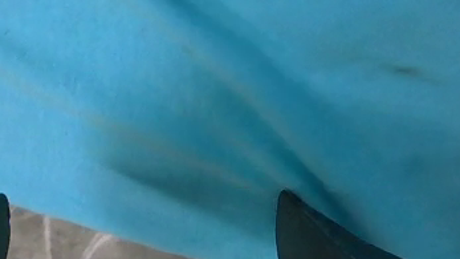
Q: After going 4.8 cm forward, am I still short of the cloth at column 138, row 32?
A: no
